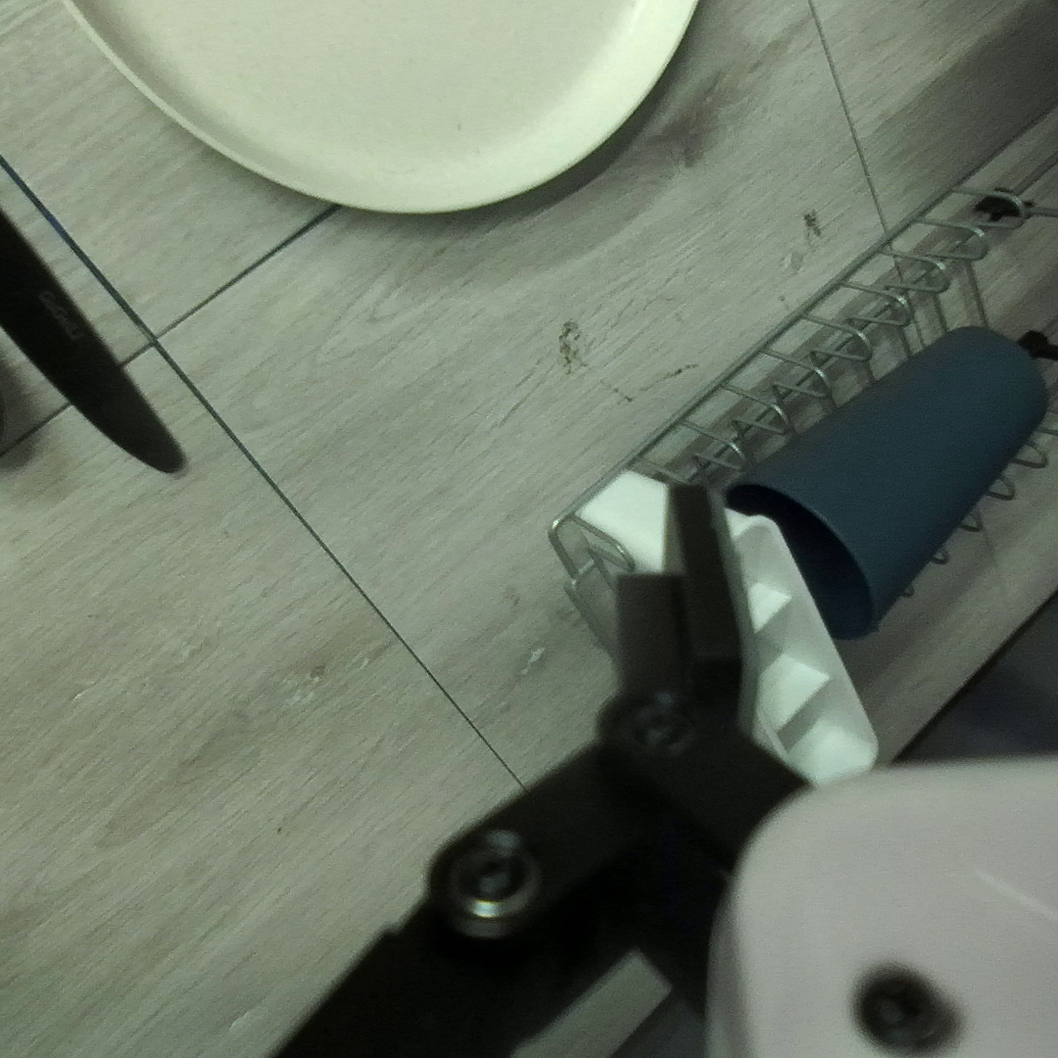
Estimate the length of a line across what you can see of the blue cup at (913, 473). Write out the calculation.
Physical size: about 7.2 cm
Edges: (853, 399), (956, 526)
Size in pixels = sqrt((956 - 853)^2 + (526 - 399)^2) = 164 px
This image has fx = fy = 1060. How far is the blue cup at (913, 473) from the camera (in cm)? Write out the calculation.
Depth = focal length * physical size / size in pixels = 1060 * 7.2 / 164 = 46.5 cm
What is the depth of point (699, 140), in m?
0.451
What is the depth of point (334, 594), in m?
0.426
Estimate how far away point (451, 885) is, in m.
0.097
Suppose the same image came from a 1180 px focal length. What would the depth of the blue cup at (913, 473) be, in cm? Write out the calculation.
Depth = focal length * physical size / size in pixels = 1180 * 7.2 / 164 = 51.8 cm
